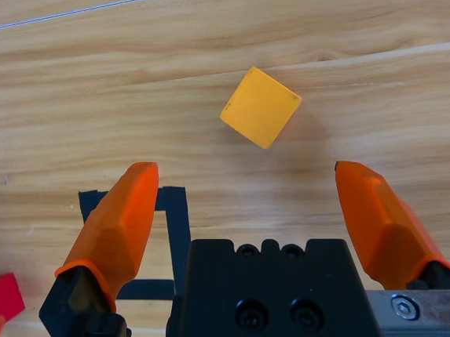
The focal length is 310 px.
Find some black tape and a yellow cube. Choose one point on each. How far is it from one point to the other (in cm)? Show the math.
Black tape: at (170, 197), depth ~ 25.9 cm
Yellow cube: at (261, 105), depth ~ 19.8 cm
Gap across the image ~ 9.8 cm
Depth gap = 25.9 - 19.8 = 6.1 cm
Distance = sqrt(gap across the image**2 + depth gap**2) = sqrt(9.8**2 + 6.1**2) = 11.5 cm
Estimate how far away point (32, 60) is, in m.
0.269
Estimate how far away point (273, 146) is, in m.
0.237
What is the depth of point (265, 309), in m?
0.065
